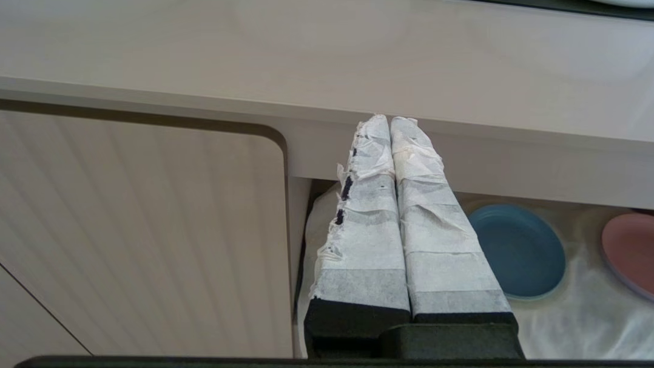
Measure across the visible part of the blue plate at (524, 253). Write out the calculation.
True span ≈ 18.3 cm
Edge pixels: (500, 204), (545, 294)
Apparent span = √((545 − 500)² + (294 − 204)²) = 101 px
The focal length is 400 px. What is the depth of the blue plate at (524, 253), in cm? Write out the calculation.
Depth = focal length × true span / apparent span = 400 × 18.3 / 101 = 72.5 cm
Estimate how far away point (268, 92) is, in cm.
35.2
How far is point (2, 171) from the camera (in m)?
0.401
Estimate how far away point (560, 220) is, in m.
0.831
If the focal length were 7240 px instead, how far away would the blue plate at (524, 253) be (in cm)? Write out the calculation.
Depth = focal length × true span / apparent span = 7240 × 18.3 / 101 = 1311.8 cm
